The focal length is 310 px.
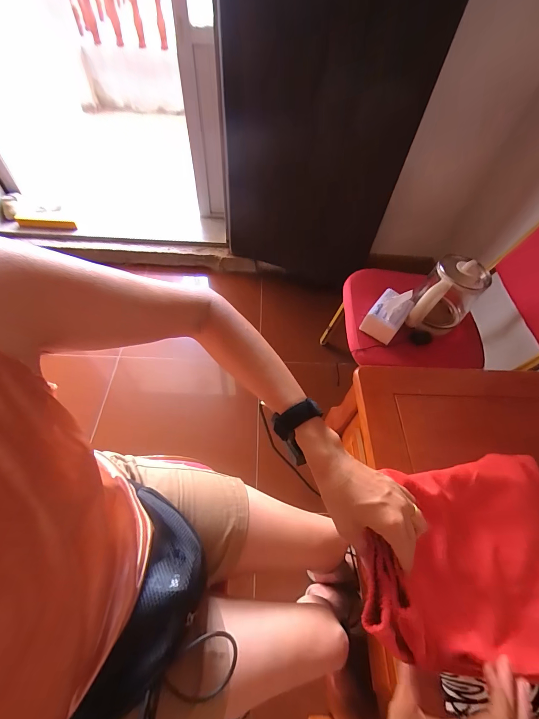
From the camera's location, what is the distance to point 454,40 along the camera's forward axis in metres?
0.943

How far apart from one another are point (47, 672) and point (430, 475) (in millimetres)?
483

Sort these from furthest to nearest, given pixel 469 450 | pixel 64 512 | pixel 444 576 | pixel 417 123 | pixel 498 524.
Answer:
pixel 417 123, pixel 469 450, pixel 498 524, pixel 444 576, pixel 64 512

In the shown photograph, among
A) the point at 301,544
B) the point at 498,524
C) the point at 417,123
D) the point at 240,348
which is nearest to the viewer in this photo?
the point at 240,348

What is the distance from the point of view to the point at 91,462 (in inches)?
11.11

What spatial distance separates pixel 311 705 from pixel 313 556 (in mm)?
573

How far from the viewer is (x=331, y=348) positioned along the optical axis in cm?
133.6

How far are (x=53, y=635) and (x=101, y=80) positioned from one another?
93.93 inches

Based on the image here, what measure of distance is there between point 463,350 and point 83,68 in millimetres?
2349

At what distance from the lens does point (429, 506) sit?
43.6 centimetres

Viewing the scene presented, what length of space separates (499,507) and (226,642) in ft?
1.422

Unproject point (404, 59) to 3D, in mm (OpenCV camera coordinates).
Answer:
(268, -594, 615)

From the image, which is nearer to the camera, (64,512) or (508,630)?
(64,512)

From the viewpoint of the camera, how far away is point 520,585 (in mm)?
409

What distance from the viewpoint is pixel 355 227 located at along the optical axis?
4.888ft

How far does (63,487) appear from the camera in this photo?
0.784 feet

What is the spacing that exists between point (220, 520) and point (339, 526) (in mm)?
246

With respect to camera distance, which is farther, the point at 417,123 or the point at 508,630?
the point at 417,123

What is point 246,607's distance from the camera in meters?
0.482

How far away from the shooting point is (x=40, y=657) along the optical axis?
21.4 cm

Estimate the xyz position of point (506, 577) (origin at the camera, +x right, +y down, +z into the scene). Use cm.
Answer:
(31.5, 28.9, 41.2)

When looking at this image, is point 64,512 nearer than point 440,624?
Yes

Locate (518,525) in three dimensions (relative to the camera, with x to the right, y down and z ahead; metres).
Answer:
(0.358, 0.239, 0.446)
